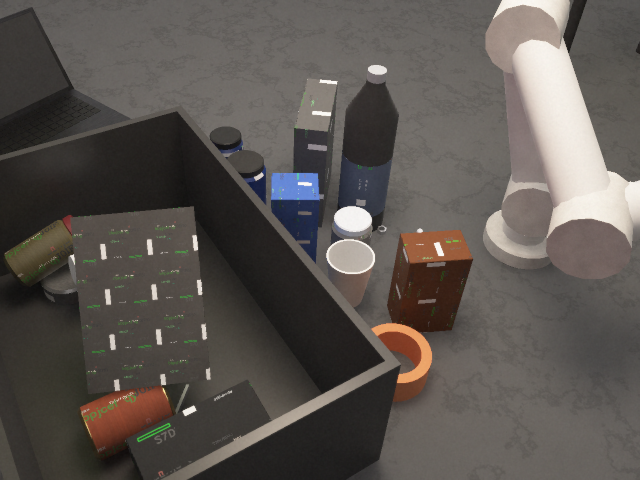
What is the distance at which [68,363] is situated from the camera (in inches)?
37.02

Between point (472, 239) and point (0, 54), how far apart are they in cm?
104.7

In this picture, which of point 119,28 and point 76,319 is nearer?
point 76,319

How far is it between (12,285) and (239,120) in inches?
23.90

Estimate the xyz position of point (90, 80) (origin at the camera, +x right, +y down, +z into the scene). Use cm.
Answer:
(-54.9, -38.1, 151.8)

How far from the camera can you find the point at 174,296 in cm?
83.0

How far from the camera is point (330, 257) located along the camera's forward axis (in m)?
1.018

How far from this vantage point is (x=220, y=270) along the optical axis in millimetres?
1089

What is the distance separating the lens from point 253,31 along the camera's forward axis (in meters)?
1.739

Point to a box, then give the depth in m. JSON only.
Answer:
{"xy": [316, 135], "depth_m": 1.042}

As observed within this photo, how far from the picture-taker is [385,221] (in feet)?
3.948

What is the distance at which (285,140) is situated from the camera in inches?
54.24

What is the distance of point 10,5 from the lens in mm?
1786

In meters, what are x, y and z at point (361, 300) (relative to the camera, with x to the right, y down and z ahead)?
(0.069, 0.100, 1.054)

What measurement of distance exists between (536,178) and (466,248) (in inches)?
8.12

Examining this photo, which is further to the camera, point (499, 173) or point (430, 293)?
point (499, 173)

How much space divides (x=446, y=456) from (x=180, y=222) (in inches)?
18.78

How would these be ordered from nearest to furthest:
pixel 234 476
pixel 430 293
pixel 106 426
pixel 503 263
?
pixel 234 476 < pixel 106 426 < pixel 430 293 < pixel 503 263
